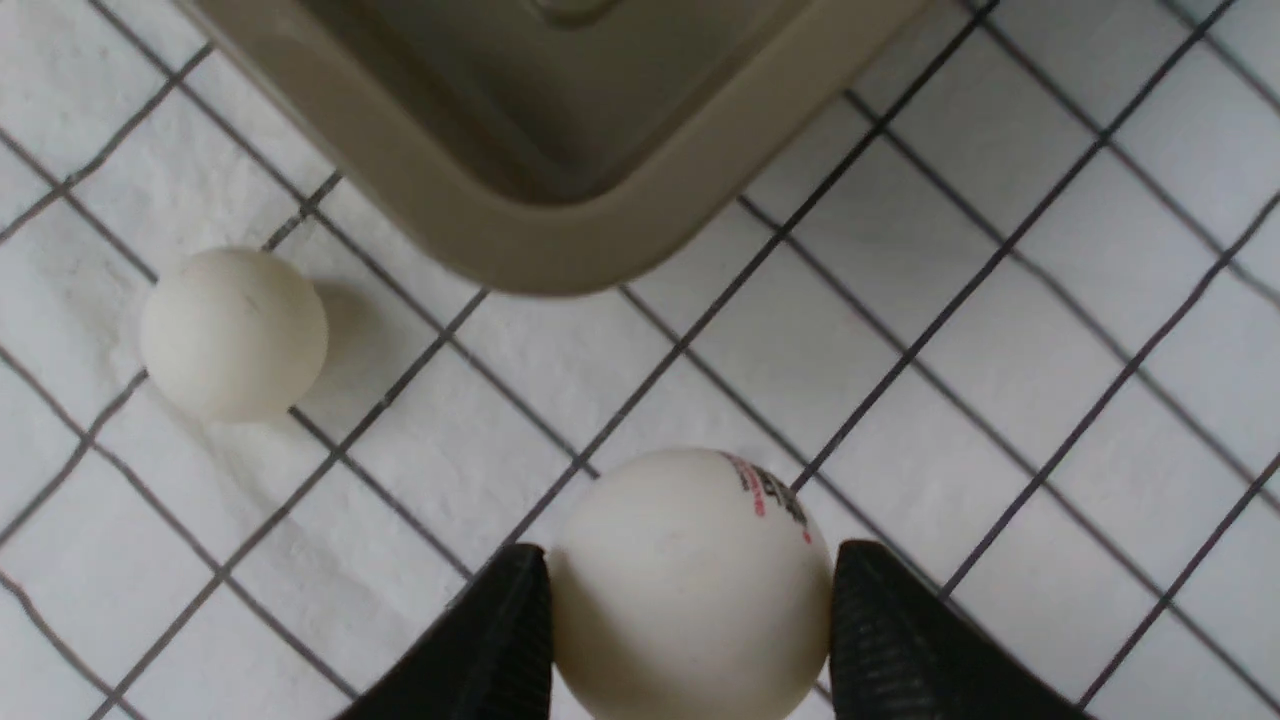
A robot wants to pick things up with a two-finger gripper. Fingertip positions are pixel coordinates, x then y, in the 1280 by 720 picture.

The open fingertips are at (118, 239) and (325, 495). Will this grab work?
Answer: Yes

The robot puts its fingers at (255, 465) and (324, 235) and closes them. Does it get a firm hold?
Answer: Yes

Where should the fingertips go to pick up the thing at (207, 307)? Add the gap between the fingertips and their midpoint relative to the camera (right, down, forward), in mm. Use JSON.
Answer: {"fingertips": [[236, 465], [278, 218]], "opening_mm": 63, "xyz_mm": [-101, -9, 230]}

